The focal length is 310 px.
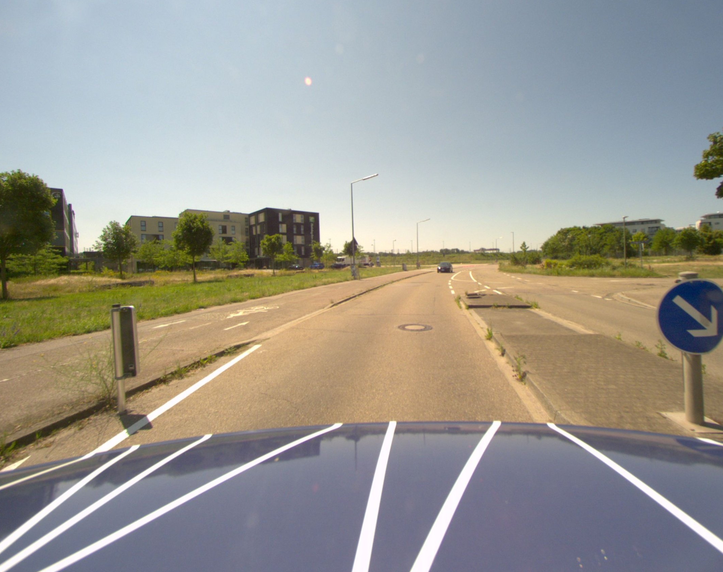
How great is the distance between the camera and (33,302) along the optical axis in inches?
672

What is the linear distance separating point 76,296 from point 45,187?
6575 mm

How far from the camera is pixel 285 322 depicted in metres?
8.97

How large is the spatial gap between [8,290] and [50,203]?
514 centimetres

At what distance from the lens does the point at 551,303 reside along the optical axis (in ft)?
37.2

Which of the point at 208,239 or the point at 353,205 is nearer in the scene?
the point at 353,205

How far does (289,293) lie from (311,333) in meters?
9.36

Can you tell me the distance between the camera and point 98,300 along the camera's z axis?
16279 mm

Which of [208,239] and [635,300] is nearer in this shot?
[635,300]

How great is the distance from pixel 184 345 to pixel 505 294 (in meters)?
13.2

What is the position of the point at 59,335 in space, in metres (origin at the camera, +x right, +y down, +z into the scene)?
(-6.40, 1.02, 7.45)

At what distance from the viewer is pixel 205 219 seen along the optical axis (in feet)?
97.8

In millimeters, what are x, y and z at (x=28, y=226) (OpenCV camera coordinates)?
(-17682, -3284, 18464)

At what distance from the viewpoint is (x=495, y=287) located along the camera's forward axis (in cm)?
1879

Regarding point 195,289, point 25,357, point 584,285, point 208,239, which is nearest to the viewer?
point 25,357

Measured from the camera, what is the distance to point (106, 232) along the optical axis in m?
37.7

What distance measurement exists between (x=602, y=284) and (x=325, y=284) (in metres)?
18.1

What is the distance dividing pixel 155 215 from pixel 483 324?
8873 cm

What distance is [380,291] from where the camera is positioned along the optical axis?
17485 millimetres

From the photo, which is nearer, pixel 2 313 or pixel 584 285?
pixel 2 313

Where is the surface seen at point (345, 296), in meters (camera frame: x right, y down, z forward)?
(-0.65, 0.47, 14.84)

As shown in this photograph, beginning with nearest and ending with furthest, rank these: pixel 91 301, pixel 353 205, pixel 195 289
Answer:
pixel 91 301
pixel 195 289
pixel 353 205

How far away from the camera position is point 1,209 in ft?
63.0
